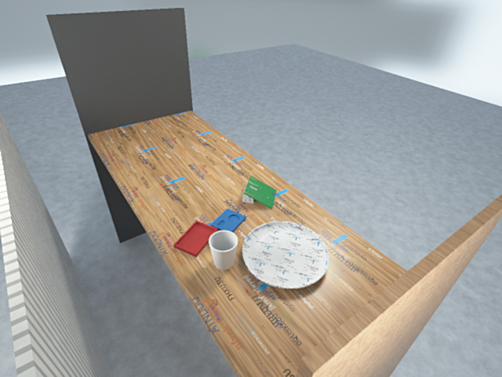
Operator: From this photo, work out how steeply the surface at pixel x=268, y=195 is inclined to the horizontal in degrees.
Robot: about 27 deg
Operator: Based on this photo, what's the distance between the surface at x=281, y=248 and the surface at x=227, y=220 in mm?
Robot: about 206 millimetres
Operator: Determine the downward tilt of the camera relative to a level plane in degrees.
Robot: about 37 deg
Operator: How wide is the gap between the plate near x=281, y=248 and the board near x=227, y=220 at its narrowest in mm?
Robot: about 58 millimetres
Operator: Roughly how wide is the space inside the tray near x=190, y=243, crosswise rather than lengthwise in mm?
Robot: about 70 millimetres
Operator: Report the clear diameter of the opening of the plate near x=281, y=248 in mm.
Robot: about 245 millimetres
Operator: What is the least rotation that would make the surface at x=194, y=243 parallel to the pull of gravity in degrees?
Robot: about 90 deg
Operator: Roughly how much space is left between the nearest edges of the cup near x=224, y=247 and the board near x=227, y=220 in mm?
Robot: about 76 millimetres
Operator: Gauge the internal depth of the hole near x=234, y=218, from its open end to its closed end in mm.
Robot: about 6 millimetres
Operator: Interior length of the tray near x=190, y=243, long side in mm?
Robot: about 109 millimetres
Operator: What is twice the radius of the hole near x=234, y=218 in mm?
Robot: about 38 millimetres
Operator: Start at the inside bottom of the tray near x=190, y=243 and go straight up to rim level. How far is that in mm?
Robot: about 9 millimetres
